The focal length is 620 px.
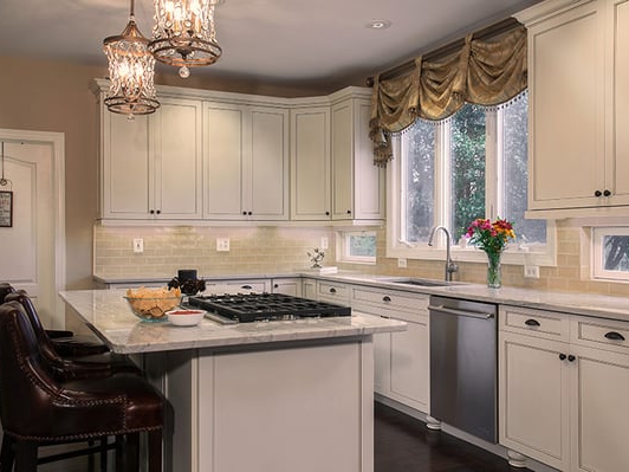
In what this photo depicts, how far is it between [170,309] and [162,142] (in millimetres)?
3094

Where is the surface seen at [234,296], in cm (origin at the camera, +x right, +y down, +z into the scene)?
(-43, 33, 337)

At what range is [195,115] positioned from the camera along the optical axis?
555 centimetres

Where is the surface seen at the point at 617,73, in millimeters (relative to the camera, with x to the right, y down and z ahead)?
(1525, -814, 3065)

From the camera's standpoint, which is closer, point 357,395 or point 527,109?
point 357,395

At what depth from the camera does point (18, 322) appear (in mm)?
2242

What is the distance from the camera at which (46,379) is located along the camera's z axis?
2.25 meters

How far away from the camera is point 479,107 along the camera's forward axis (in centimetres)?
441

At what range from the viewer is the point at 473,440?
3.74 m

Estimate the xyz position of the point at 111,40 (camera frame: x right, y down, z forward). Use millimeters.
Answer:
(-1024, -986, 3140)

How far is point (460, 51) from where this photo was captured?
4.40m

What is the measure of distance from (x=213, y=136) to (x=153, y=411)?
12.0 ft

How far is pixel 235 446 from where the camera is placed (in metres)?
2.36

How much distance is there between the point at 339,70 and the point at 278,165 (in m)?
1.05

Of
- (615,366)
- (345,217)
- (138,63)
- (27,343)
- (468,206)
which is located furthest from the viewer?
(345,217)

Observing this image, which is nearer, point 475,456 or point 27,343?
point 27,343

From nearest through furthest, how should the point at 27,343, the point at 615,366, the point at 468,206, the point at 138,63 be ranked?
1. the point at 27,343
2. the point at 615,366
3. the point at 138,63
4. the point at 468,206

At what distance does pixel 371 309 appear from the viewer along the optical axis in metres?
4.68

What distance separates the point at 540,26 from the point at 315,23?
1567 millimetres

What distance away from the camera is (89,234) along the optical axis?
18.1 ft

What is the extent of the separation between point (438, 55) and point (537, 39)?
119 cm

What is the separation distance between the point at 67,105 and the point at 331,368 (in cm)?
403

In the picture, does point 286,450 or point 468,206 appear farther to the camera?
point 468,206
